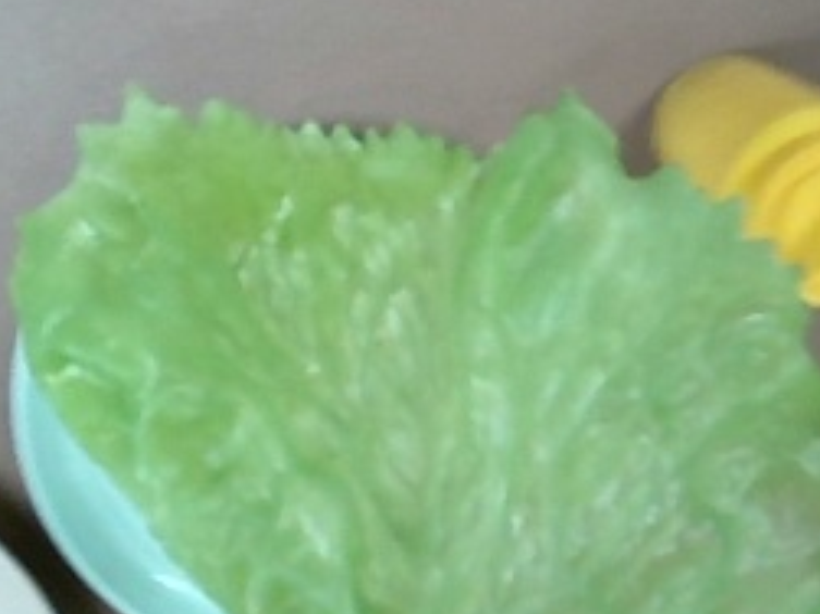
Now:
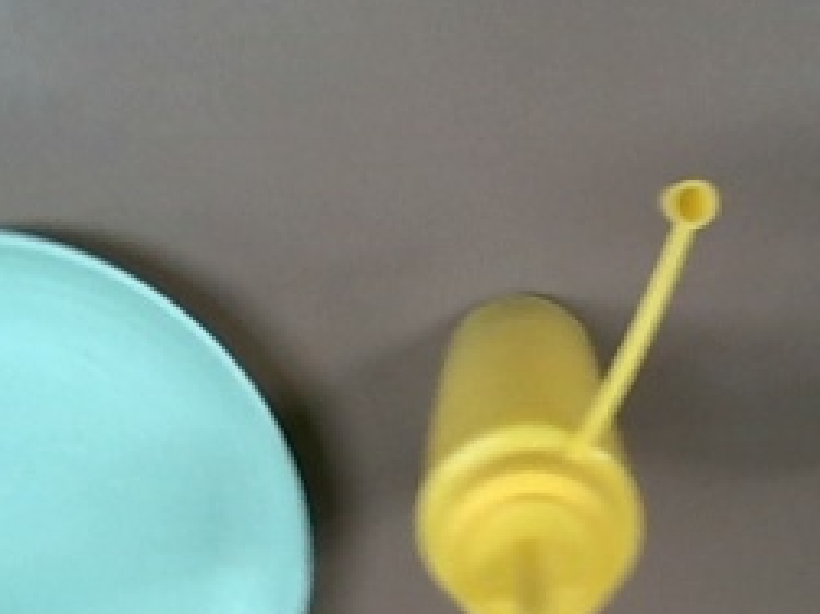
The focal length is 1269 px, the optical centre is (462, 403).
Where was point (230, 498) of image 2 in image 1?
hidden
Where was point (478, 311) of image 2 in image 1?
[676, 82]
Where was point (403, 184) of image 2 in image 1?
out of view
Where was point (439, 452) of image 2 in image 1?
[716, 172]
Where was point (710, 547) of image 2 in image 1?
out of view
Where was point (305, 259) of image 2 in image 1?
[501, 87]
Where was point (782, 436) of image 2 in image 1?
out of view
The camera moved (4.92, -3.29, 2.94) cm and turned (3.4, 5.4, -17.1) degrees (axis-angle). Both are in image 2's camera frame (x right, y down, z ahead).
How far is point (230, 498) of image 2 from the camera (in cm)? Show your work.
In image 1: hidden, so can't triangulate
Estimated depth ≈ 41.0 cm
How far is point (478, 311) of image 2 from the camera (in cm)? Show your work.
In image 1: (676, 82)
Lens distortion: small
Corrected for the turn = (676, 82) rotated by (-3.4, -5.4, 17.1) degrees = (626, 221)
Shift in x = 626 − 478 = 148 px
Pixels from centre = 626 − 462 = 164 px
Depth = (focal length × move right − pixels from centre × move ahead) / shift = (1269 × 4.92 − 164 × 2.94) / 148 = (6243.48 − 482.16) / 148 = 5761.32 / 148 = 38.9 cm
